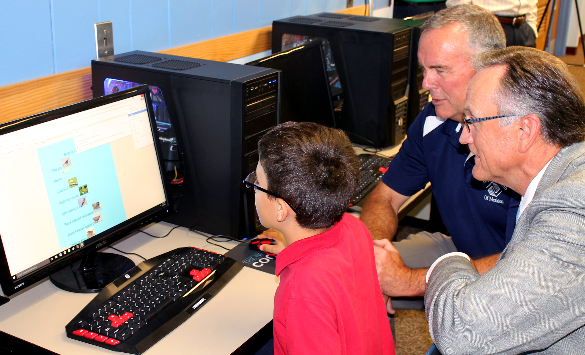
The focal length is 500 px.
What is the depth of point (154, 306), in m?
1.11
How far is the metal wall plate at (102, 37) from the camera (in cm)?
153.5
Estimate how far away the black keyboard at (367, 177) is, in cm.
190.9
